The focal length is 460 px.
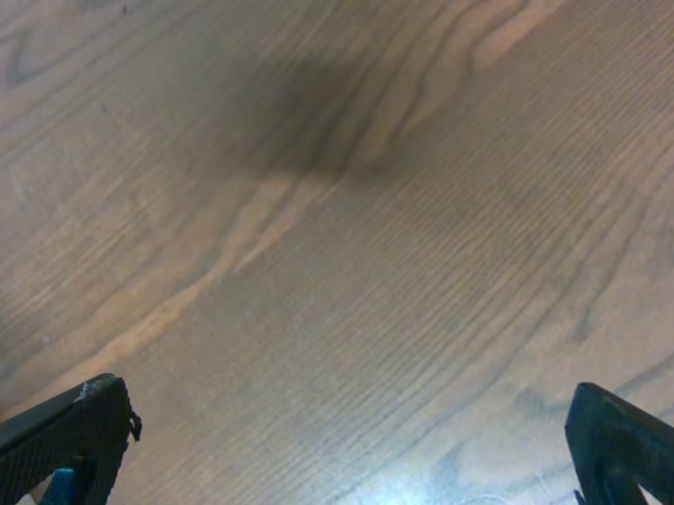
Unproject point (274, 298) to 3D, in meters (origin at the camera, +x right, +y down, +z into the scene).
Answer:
(-0.043, 0.032, 0.318)

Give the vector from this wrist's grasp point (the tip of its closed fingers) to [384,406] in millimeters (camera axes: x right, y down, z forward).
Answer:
(30, 66, 201)

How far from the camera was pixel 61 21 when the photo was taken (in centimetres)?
38.1

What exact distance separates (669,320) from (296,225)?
9.69 inches

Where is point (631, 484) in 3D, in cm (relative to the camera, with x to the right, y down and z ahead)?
(5.2, 4.1, 7.9)

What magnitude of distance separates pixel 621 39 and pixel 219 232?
31.0 centimetres

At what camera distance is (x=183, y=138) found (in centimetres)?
34.7

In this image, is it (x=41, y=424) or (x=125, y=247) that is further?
(x=125, y=247)

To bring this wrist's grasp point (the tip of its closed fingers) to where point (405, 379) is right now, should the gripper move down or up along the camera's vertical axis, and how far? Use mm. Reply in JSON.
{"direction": "down", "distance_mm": 48}

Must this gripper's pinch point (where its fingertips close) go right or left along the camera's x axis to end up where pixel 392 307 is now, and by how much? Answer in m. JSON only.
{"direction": "right", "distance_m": 0.036}

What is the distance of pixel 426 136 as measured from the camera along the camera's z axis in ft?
1.04

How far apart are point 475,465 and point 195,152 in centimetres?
29.1

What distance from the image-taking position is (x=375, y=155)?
32.2cm

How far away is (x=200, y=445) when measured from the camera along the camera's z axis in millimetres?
311

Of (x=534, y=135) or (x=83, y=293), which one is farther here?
(x=83, y=293)

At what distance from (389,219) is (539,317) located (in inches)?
4.57

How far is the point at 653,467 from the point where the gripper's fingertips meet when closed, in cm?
5.4

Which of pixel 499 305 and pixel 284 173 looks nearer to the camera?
pixel 499 305

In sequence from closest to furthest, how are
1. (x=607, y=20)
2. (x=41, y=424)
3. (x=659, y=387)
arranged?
(x=41, y=424) < (x=659, y=387) < (x=607, y=20)

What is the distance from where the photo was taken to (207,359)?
31.9 cm

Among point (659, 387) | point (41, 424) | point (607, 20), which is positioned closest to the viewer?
point (41, 424)

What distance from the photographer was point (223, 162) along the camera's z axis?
0.34m

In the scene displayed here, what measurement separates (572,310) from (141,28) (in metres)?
0.39

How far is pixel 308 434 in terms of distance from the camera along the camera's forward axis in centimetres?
30.1

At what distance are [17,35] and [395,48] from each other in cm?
32.1

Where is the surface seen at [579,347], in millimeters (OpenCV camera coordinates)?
(152, 60, 283)

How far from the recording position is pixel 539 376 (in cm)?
28.4
